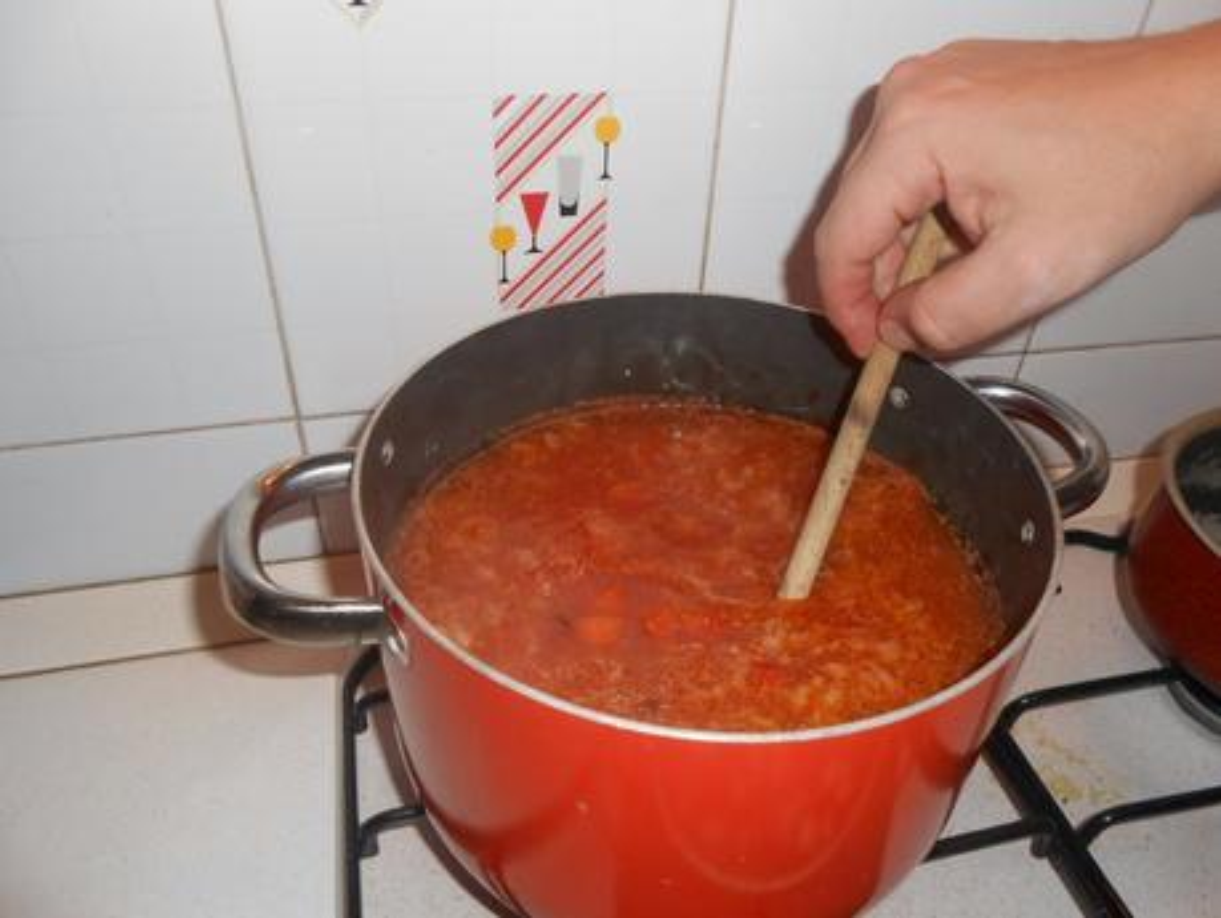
### For the spot at (1086, 778) and the pot rim at (703, 733), how much farther from the camera is the first in cm? Return JSON.
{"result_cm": 23}

### Order the red striped sticker at (551, 195) and the spot at (1065, 179) by distance to the camera: which is closest? Return JSON.
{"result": "spot at (1065, 179)"}

### Estimate how far from the lens the wooden spoon at (855, 429) is. Answer in cm. Return JSON.
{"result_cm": 66}

### From where this photo was taken, how far away is the spot at (1209, 501) in cm? Return JSON.
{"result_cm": 79}

### What's the z-distance of the spot at (647, 190) from the camera in cm? Return JSON.
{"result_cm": 75}

